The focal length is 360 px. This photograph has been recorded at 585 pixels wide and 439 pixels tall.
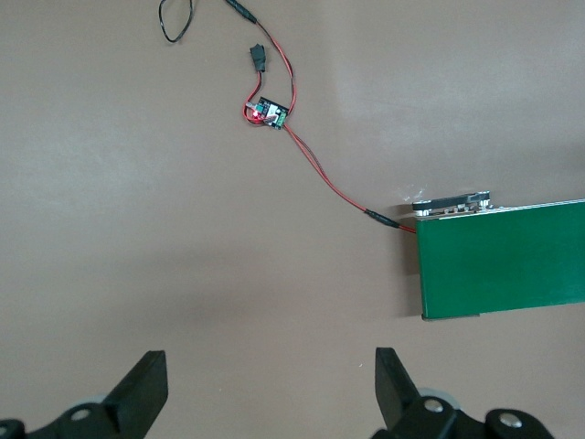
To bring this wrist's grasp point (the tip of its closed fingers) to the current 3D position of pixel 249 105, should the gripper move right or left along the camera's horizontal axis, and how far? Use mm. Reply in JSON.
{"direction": "left", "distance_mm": 60}

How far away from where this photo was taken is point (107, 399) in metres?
0.12

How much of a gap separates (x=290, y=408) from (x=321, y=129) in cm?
48.5

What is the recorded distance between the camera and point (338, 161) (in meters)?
0.57

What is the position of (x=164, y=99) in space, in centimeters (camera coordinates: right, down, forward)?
(-20.8, -19.8, 56.1)

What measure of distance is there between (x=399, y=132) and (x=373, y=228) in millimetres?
157

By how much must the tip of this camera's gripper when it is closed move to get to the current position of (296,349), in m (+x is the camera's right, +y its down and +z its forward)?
(0.012, 0.156, 0.447)

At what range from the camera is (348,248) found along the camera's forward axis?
58.4 cm

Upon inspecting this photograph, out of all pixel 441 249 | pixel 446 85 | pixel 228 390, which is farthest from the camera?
pixel 228 390

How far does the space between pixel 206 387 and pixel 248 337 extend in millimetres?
124

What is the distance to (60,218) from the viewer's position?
0.59 metres

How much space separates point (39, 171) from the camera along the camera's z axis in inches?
22.91

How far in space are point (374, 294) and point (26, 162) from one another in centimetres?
61.8

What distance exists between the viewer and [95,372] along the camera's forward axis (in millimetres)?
629

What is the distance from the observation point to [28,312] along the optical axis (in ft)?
2.02

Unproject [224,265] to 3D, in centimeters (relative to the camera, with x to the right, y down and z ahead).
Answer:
(-11.9, 7.1, 59.5)

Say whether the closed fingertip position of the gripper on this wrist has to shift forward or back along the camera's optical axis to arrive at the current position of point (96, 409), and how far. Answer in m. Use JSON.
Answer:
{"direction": "back", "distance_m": 0.058}

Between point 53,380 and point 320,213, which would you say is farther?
point 53,380

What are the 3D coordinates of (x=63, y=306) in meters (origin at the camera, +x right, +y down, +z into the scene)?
(-0.405, 0.146, 0.614)

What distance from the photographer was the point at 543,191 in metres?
0.56

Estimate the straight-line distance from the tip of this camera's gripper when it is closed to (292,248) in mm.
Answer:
424

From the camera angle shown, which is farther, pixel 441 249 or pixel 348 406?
pixel 348 406

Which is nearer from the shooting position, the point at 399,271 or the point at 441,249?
the point at 441,249

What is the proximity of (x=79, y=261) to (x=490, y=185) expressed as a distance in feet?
2.28

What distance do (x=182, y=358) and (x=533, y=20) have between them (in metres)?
0.78

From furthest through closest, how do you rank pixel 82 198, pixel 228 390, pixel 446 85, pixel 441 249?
pixel 228 390, pixel 82 198, pixel 446 85, pixel 441 249

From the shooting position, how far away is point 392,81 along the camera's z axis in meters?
0.55
